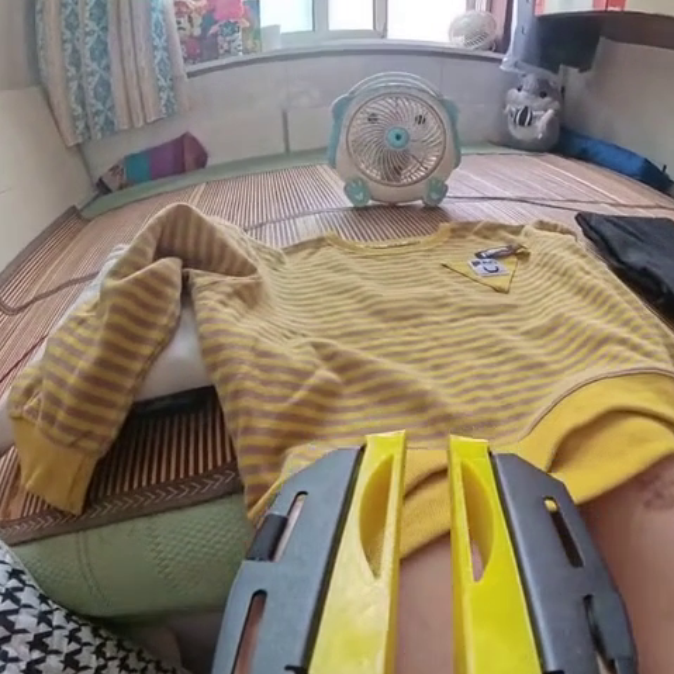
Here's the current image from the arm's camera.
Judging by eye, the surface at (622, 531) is 261 millimeters from the camera.
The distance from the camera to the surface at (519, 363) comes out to 537 millimeters.
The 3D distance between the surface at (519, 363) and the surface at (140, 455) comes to 545 millimeters.
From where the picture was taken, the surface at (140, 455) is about 495 millimeters away.
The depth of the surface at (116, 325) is 444 millimeters.
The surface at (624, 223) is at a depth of 846 millimeters.
